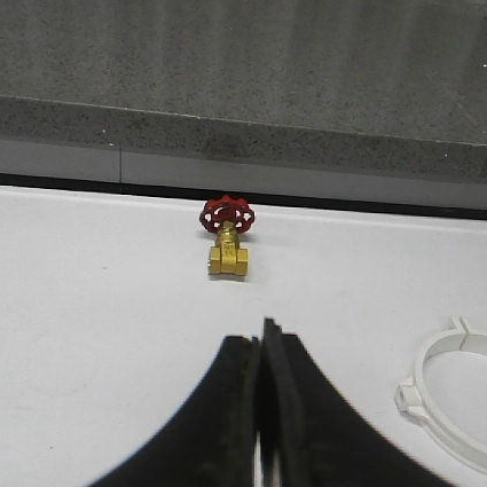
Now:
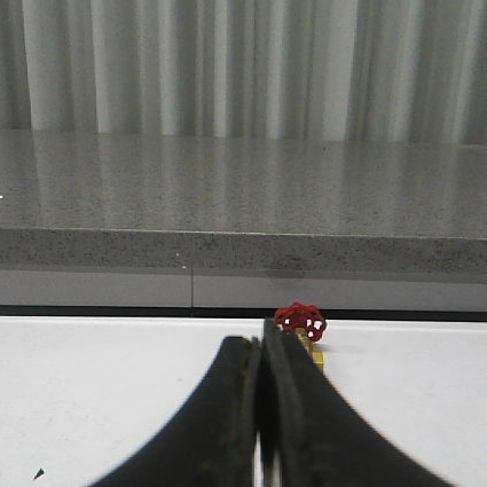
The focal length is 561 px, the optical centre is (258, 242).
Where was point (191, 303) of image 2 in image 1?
[118, 179]
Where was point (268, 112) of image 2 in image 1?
out of view
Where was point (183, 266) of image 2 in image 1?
[110, 143]
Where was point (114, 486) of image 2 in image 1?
on the gripper
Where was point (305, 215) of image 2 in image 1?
[244, 93]
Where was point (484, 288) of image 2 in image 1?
[412, 183]
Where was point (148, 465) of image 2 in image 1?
on the gripper
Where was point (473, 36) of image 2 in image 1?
out of view
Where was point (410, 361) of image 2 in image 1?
[331, 256]
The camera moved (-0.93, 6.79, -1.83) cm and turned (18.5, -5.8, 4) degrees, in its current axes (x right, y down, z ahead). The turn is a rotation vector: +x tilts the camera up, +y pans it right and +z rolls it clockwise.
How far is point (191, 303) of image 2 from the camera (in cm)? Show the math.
Same point in image 1: (118, 179)
Lens distortion: small
Without the rotation = (118, 179) rotated by (-18.5, 5.8, -4) degrees = (178, 370)
Shift in y = 370 − 303 = 67 px
Pixels from centre = 370 − 242 = 128 px
Depth = (focal length × move down − pixels from centre × move ahead) ÷ shift = (561 × 6.79 − 128 × (-1.83)) ÷ 67 = (3809.19 − (-234.24)) ÷ 67 = 4043.43 ÷ 67 = 60.3 cm
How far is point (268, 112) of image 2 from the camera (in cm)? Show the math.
Same point in image 1: out of view, so can't triangulate
Depth by eye ≈ 105.5 cm
